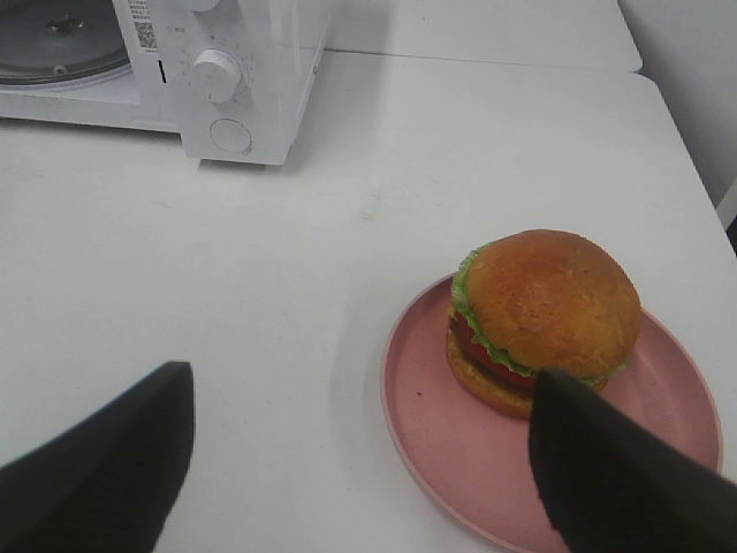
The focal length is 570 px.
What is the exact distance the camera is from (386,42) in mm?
707

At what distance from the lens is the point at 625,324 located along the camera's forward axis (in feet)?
1.036

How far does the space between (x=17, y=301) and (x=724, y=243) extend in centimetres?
56.9

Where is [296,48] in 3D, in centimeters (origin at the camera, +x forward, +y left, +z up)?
(52.2, 6.6, 18.6)

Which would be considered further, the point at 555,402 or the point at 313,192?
the point at 313,192

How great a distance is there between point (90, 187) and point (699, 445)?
51.3 centimetres

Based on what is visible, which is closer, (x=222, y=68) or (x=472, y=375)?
(x=472, y=375)

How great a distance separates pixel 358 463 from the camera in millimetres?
355

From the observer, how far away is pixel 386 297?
443 mm

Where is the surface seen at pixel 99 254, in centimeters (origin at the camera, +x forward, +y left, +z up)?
(46.9, 21.8, 0.1)

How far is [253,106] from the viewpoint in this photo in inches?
19.01

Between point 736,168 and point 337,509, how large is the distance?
511 mm

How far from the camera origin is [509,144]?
0.576m

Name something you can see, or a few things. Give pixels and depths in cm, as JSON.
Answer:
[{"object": "burger", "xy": [547, 304], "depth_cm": 32.2}, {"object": "pink plate", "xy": [461, 438], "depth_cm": 36.2}]

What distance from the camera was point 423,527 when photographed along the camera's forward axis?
13.05 inches

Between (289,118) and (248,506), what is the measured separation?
1.052 feet

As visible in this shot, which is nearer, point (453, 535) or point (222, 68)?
point (453, 535)

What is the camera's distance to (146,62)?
0.463 m
